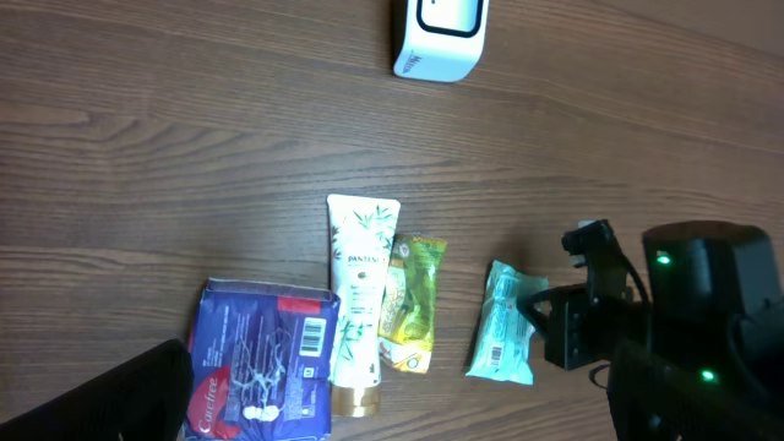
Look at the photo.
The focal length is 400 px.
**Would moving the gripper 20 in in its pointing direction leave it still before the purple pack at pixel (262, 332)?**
no

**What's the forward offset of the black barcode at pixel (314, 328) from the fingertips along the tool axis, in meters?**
0.203

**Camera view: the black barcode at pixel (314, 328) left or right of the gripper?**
left

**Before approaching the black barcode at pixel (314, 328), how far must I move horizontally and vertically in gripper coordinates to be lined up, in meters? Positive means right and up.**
(-0.070, -0.166)

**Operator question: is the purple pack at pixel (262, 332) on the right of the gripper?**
no

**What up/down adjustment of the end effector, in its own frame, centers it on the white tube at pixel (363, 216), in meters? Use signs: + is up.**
-0.104

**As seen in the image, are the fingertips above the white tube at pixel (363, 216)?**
no

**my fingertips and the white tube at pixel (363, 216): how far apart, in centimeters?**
32.1

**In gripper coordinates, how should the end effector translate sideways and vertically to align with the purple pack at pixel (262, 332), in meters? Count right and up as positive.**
(-0.111, -0.159)

